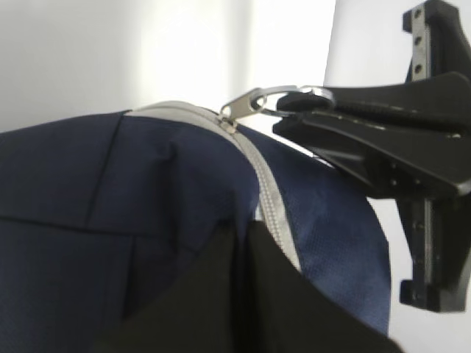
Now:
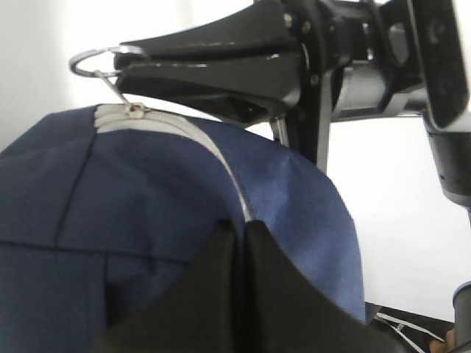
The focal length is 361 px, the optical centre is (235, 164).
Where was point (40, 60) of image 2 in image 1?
[117, 58]
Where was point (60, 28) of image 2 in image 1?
[141, 29]
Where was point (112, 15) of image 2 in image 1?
[187, 25]
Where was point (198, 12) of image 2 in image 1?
[256, 37]
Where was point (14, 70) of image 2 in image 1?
[92, 63]
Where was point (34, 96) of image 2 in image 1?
[104, 93]
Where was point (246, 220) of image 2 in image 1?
moved
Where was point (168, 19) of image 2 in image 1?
[231, 38]
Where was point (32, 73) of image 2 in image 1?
[108, 69]
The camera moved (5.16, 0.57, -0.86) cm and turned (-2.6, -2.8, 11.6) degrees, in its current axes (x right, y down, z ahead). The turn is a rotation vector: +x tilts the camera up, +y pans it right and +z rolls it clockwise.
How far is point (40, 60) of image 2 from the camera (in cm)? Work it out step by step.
Match in image 1: (117, 58)
Lens distortion: small
Corrected for the turn = (117, 58) rotated by (2.6, 2.8, -11.6) degrees = (114, 66)
Disparity in x = 114 - 40 = 74 px
Pixels from centre = 114 - 235 = -121 px
Depth = (focal length × move right - pixels from centre × move ahead) / disparity = (361 × 5.16 - (-121) × (-0.86)) / 74 = (1862.76 - 104.06) / 74 = 1758.7 / 74 = 23.8 cm
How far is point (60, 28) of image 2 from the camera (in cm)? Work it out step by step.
Match in image 1: (141, 29)
Lens distortion: small
Corrected for the turn = (141, 29) rotated by (2.6, 2.8, -11.6) degrees = (131, 32)
Disparity in x = 131 - 60 = 71 px
Pixels from centre = 131 - 235 = -104 px
Depth = (focal length × move right - pixels from centre × move ahead) / disparity = (361 × 5.16 - (-104) × (-0.86)) / 71 = (1862.76 - 89.44) / 71 = 1773.32 / 71 = 25.0 cm
